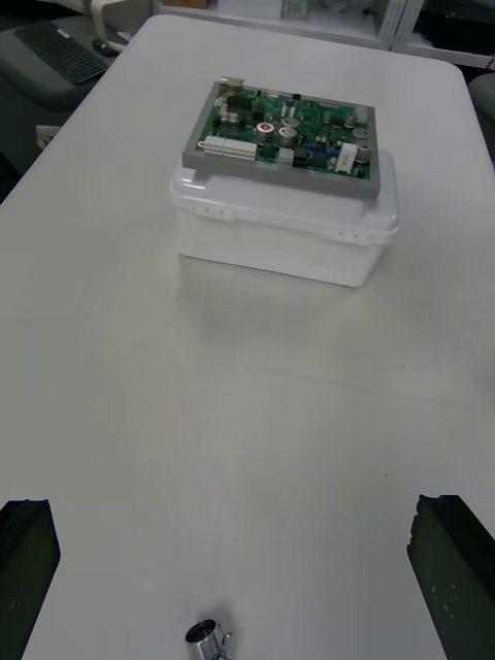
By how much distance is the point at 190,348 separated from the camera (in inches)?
17.65

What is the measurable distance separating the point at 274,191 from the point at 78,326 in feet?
0.85

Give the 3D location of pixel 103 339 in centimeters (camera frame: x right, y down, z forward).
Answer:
(-15.5, 1.3, 44.5)

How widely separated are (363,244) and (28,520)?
16.05 inches

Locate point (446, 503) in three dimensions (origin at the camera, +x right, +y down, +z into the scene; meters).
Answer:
(0.050, 0.044, 0.099)

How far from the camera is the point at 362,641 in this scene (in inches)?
12.24

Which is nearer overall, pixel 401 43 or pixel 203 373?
pixel 203 373

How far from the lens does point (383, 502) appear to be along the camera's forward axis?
0.37 meters

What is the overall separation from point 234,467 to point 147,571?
110 mm

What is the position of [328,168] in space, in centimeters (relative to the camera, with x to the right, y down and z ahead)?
(8.4, -15.9, 40.1)

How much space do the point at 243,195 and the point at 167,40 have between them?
721mm

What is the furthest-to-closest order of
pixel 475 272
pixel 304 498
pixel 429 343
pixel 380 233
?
pixel 475 272, pixel 429 343, pixel 380 233, pixel 304 498

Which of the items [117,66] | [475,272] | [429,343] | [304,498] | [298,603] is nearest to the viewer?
[298,603]

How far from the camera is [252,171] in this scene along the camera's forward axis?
15.42 inches

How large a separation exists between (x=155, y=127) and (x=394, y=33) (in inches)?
101.50

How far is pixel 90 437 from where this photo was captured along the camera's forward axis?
0.38 m

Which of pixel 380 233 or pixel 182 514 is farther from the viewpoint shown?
pixel 380 233

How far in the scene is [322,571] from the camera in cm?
33.6

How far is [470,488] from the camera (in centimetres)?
38.8

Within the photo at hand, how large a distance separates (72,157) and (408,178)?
0.54 meters

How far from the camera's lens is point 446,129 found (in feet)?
2.55

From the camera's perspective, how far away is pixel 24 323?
17.71 inches

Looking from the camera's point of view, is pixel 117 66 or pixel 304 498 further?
pixel 117 66
